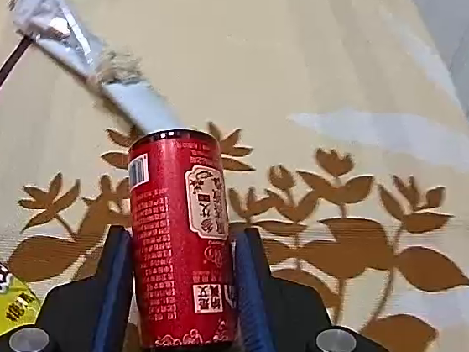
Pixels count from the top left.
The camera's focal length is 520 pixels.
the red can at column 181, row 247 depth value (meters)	0.110
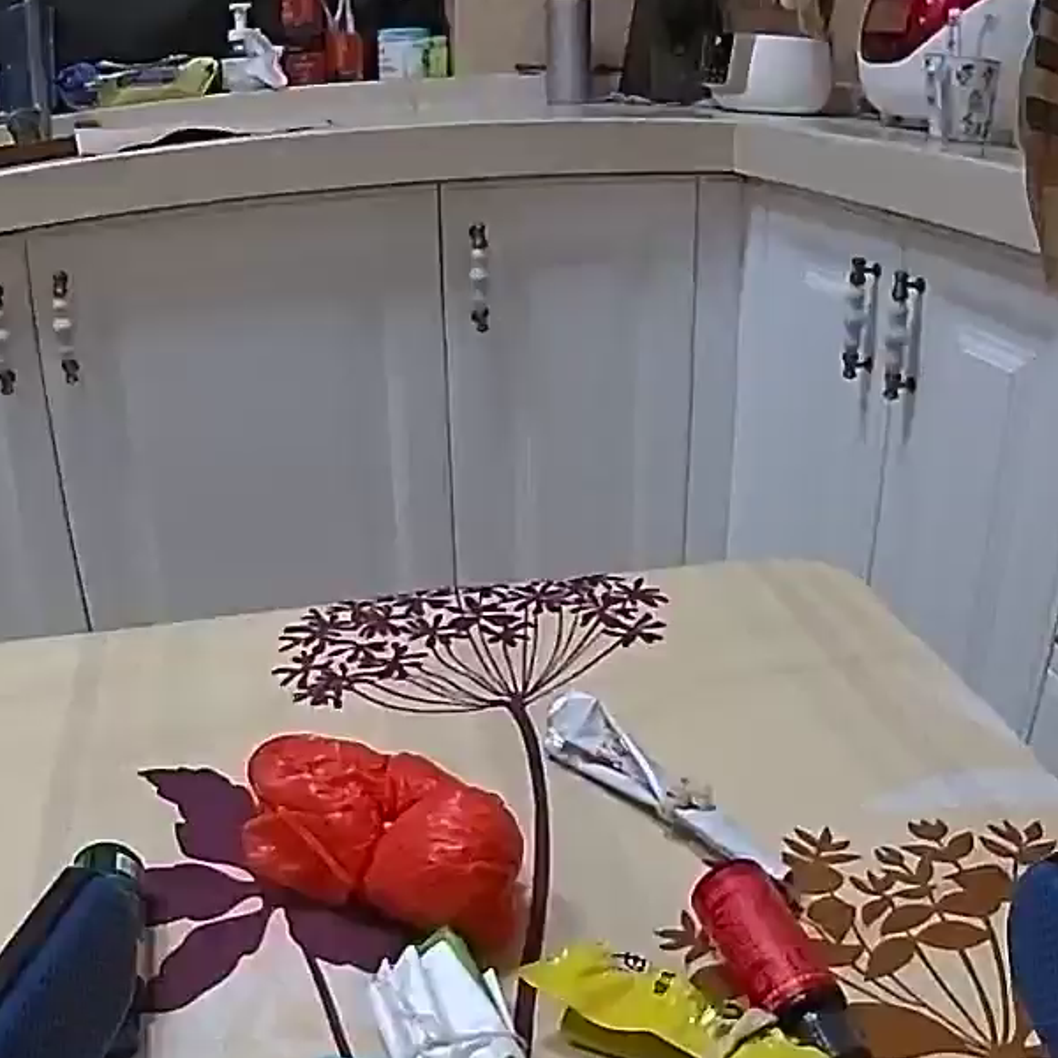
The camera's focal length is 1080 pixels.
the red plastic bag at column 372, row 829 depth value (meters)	0.303
